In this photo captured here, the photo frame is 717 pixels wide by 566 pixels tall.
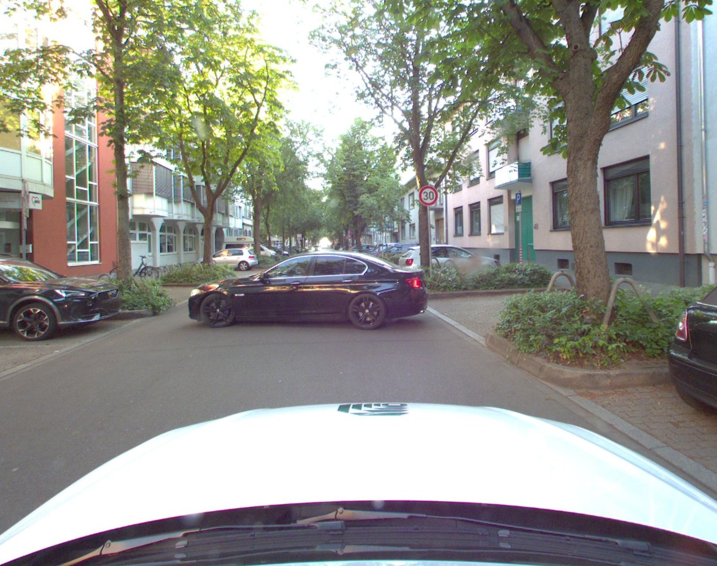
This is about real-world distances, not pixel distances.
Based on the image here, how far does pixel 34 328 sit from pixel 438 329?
7250 millimetres

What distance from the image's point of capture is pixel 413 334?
7.45 meters

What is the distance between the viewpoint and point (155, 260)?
27462mm

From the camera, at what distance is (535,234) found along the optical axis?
17.9 m

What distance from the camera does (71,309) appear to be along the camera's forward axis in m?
8.01

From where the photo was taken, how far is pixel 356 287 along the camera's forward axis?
7.83 m

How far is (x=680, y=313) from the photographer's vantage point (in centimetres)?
375

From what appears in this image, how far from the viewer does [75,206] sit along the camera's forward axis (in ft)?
72.9

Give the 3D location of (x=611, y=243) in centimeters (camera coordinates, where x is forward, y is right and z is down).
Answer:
(1324, 803, -124)

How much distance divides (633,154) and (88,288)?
14.2m

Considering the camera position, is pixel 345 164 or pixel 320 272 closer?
pixel 320 272

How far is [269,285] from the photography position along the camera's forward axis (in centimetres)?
809

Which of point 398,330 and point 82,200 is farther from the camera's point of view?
point 82,200

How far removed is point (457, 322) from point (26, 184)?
1425 cm

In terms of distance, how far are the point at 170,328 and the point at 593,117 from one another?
312 inches

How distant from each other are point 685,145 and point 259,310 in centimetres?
1090

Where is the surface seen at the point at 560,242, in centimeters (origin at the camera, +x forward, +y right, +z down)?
(1604, 773, -155)

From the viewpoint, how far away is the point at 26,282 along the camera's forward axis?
796cm

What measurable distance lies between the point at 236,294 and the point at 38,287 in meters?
3.45

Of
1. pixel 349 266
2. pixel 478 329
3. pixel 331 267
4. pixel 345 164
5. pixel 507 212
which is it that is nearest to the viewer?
pixel 478 329

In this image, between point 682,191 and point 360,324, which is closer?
point 360,324

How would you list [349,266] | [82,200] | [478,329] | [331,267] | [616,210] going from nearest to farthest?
[478,329]
[349,266]
[331,267]
[616,210]
[82,200]

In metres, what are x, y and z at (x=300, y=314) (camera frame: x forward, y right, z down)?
(8.13, -1.08, 0.55)
